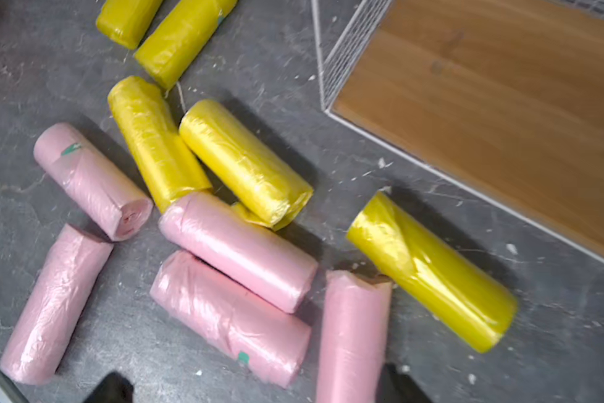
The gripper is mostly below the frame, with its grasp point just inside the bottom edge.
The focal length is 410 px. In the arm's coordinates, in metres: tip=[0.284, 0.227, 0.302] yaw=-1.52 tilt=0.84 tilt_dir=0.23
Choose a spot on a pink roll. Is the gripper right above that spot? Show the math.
Pink roll: pixel (351, 371)
Going straight down, the gripper lands at: (324, 340)
Offset right in the image ≈ 0.020 m
Offset up in the image ≈ -0.020 m
Image right, in the arm's axes = (cos(yaw), sin(yaw)) = (cos(-1.52), sin(-1.52)) = (0.051, -0.999)
Image up, in the arm's axes = (-sin(yaw), cos(yaw)) = (0.999, 0.051)
Move = offset right × image right + offset up × image up = 0.020 × (0.051, -0.999) + (-0.020) × (0.999, 0.051) = (-0.019, -0.021) m
Goal = tip + move = (0.284, 0.227) + (-0.019, -0.021) = (0.265, 0.206) m
Distance to move = √((-0.019)² + (-0.021)²) = 0.028 m
Lined up (within 0.02 m)? 0.028 ≥ 0.02, so no
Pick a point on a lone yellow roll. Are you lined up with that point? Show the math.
Lone yellow roll: pixel (430, 274)
Going straight down, the gripper lands at: (324, 340)
Offset right in the image ≈ 0.084 m
Offset up in the image ≈ 0.045 m
Image right, in the arm's axes = (cos(yaw), sin(yaw)) = (cos(-1.52), sin(-1.52)) = (0.051, -0.999)
Image up, in the arm's axes = (-sin(yaw), cos(yaw)) = (0.999, 0.051)
Move = offset right × image right + offset up × image up = 0.084 × (0.051, -0.999) + 0.045 × (0.999, 0.051) = (0.049, -0.082) m
Goal = tip + move = (0.284, 0.227) + (0.049, -0.082) = (0.333, 0.145) m
Distance to move = √(0.049² + (-0.082)²) = 0.096 m
Lined up (within 0.02 m)? 0.096 ≥ 0.02, so no
